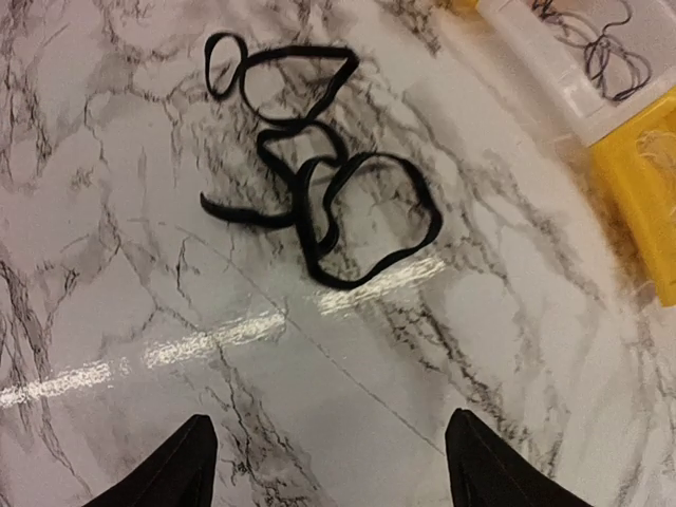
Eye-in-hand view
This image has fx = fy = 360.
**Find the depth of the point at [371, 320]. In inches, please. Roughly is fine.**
about 7 in

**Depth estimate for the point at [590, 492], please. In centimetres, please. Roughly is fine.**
about 17 cm

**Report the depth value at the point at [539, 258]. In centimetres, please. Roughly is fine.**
about 19 cm

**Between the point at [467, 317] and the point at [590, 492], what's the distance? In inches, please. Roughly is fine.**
about 7 in

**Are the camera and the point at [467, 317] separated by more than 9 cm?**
yes

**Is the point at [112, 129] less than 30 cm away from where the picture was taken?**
yes

